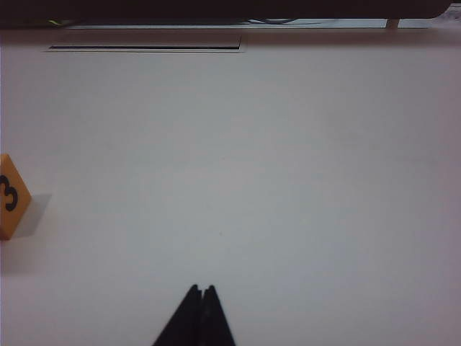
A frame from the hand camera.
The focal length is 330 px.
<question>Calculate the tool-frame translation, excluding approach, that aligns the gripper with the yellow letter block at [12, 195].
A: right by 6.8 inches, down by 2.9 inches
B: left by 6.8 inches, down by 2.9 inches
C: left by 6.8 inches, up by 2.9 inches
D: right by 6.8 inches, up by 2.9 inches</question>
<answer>B</answer>
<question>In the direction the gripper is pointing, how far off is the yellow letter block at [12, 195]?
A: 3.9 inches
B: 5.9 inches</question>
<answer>B</answer>
